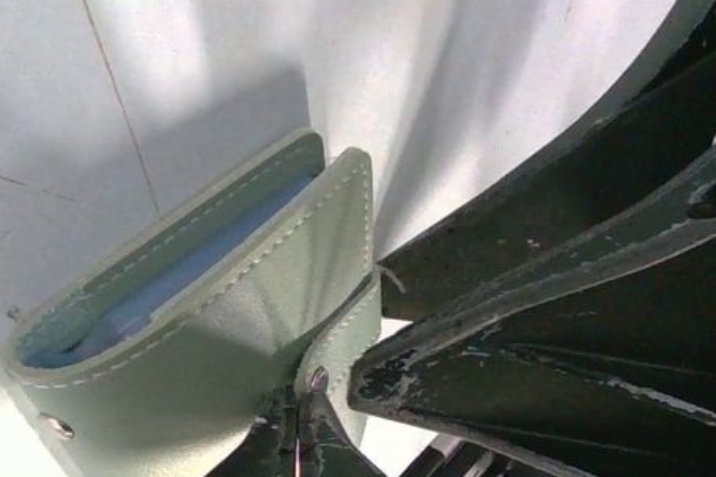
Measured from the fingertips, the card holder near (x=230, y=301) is 1.4 in away.
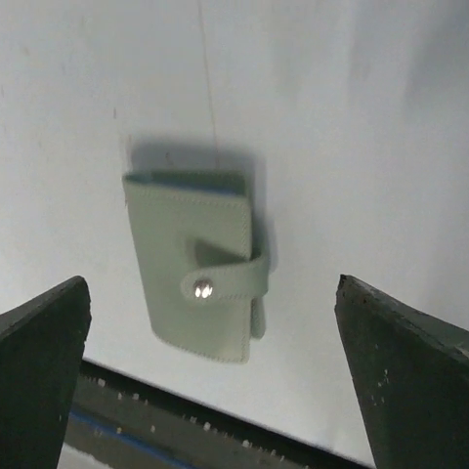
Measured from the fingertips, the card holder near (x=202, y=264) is 3.2 in away.
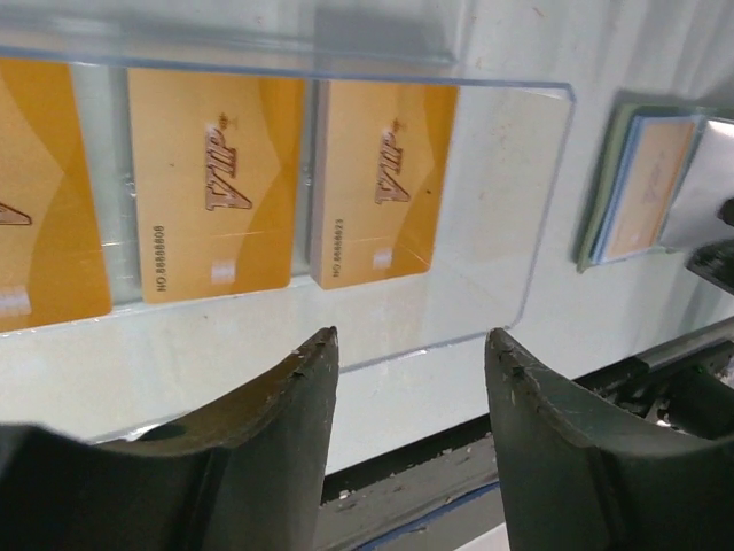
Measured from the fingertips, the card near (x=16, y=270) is 4.8 in away.
